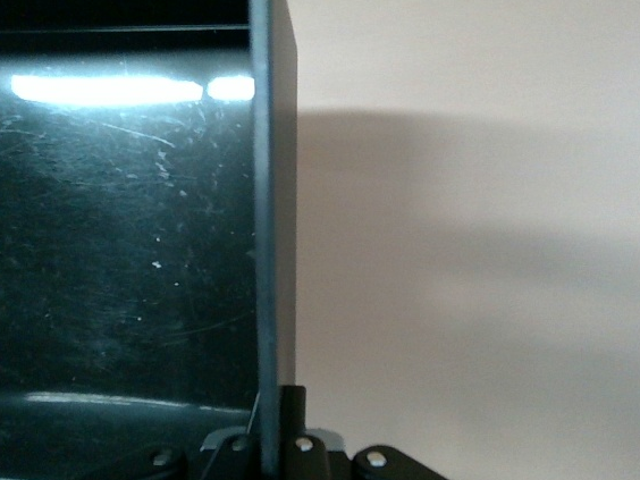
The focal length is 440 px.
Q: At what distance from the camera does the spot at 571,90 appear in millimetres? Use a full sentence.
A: Looking through the camera, the spot at 571,90 is about 265 mm away.
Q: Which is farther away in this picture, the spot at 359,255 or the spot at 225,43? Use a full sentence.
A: Of the spot at 359,255 and the spot at 225,43, the one with the larger depth is the spot at 359,255.
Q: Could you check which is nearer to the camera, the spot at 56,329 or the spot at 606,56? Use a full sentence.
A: Checking the spot at 56,329 against the spot at 606,56, the one with less depth is the spot at 56,329.
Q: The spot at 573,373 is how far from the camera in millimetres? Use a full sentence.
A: Looking through the camera, the spot at 573,373 is about 295 mm away.
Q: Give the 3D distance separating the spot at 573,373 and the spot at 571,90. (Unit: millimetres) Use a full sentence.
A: Measured in 3D, the distance from the spot at 573,373 to the spot at 571,90 is 184 mm.
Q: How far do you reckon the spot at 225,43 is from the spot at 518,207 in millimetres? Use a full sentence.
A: The estimated distance from the spot at 518,207 to the spot at 225,43 is 203 mm.
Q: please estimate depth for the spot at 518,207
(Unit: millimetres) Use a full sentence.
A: The z-distance from the camera to the spot at 518,207 is 283 mm.
